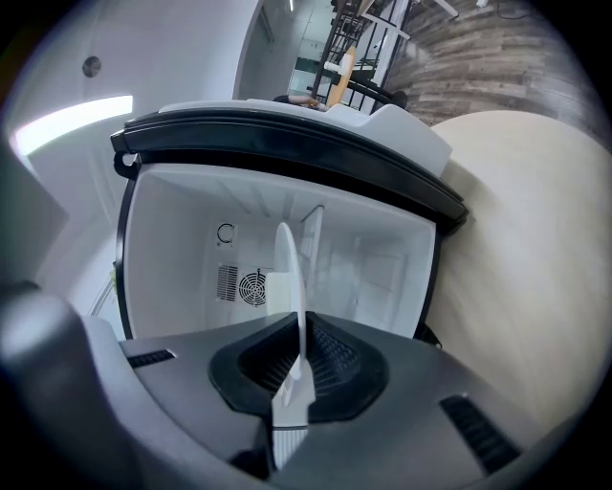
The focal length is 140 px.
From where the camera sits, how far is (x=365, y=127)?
4.51 inches

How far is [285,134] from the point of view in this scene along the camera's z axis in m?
0.102

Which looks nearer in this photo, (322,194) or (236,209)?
(322,194)

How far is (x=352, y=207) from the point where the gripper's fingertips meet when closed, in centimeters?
13.5

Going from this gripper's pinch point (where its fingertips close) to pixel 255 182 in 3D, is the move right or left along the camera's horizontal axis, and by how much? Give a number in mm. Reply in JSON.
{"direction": "left", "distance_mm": 46}

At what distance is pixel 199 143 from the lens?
10.1 cm

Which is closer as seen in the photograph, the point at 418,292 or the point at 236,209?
the point at 418,292

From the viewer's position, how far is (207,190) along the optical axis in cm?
17.2

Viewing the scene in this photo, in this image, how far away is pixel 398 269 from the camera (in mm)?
237

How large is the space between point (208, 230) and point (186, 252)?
0.279 ft

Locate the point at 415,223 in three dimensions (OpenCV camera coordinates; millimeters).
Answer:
(158, -31, 180)

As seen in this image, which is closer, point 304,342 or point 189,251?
point 304,342

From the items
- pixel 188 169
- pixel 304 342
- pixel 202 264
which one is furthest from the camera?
pixel 202 264

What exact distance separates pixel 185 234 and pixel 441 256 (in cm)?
46.9

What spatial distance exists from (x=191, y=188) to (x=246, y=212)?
137 mm

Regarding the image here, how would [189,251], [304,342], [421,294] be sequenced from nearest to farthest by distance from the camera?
[304,342], [421,294], [189,251]

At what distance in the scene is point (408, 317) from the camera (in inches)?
7.62

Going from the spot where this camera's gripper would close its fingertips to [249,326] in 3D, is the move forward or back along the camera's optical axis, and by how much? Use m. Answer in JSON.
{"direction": "back", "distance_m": 0.030}

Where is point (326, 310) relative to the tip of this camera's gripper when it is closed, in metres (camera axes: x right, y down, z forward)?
(0.062, 0.124, 0.265)

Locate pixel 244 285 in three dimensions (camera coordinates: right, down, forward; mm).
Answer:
(-151, 99, 332)

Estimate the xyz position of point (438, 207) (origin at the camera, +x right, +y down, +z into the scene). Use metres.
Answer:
(0.171, -0.049, 0.146)

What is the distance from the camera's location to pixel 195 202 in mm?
222

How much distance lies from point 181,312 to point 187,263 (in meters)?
0.101

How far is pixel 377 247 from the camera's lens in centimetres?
30.5

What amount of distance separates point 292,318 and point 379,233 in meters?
0.247

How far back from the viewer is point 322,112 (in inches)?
4.27

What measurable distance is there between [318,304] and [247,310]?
0.614ft
